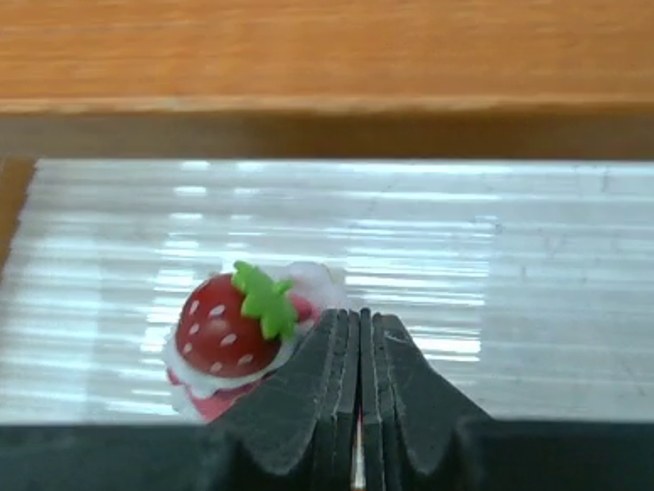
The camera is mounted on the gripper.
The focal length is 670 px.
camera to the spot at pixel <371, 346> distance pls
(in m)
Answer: 0.121 m.
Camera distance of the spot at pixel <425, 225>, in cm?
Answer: 21.5 cm.
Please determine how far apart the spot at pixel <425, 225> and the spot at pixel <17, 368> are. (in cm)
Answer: 14.1 cm.
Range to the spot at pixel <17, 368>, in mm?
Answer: 223 mm.
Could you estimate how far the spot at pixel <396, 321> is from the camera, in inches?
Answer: 5.3 in.
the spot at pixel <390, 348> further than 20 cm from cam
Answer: No.
